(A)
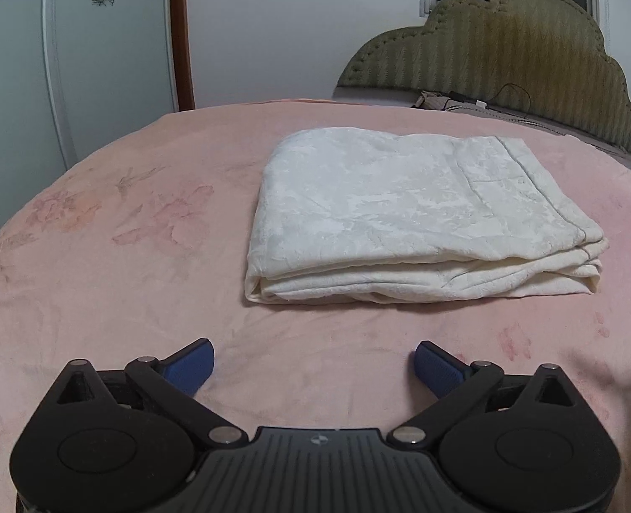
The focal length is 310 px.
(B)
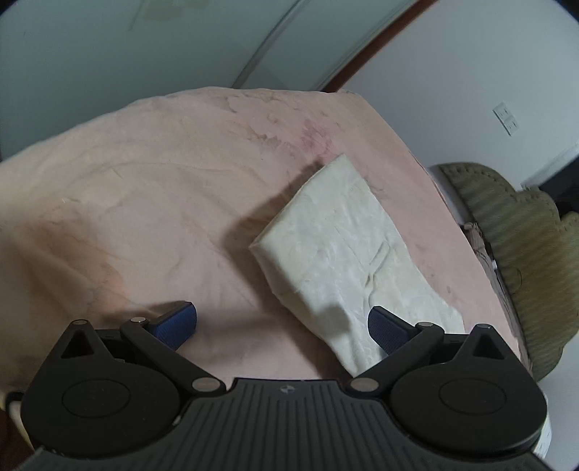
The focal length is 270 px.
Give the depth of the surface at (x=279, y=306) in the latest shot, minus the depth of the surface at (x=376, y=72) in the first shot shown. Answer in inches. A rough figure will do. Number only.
-45
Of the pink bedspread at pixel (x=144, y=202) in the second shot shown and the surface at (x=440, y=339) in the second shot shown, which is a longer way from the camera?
pink bedspread at pixel (x=144, y=202) in the second shot shown
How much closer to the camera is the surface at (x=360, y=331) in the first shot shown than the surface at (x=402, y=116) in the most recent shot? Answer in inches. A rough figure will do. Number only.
50
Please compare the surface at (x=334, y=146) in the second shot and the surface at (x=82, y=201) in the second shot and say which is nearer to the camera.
surface at (x=82, y=201) in the second shot
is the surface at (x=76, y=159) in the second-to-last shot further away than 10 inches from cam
yes
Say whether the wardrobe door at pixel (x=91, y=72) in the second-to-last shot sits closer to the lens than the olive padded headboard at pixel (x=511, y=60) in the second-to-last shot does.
yes
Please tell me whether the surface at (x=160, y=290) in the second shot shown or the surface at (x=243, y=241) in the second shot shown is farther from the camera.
surface at (x=243, y=241) in the second shot shown
